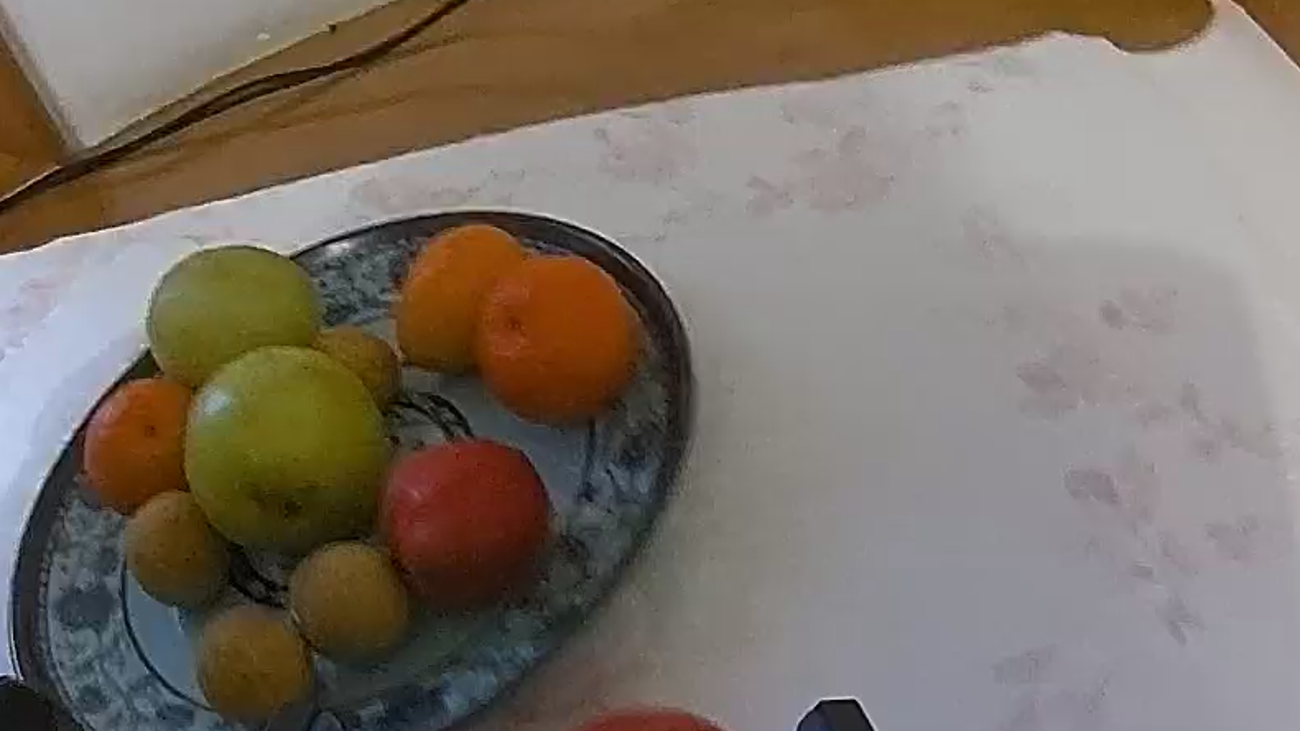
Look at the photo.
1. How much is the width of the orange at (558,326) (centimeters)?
3.3cm
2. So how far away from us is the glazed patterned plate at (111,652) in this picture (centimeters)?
21.5cm
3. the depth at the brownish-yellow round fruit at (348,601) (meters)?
0.187m
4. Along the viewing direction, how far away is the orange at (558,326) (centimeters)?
20.5cm
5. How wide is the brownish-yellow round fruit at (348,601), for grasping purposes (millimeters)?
22mm
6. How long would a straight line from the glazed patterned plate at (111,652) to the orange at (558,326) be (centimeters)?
12.7cm
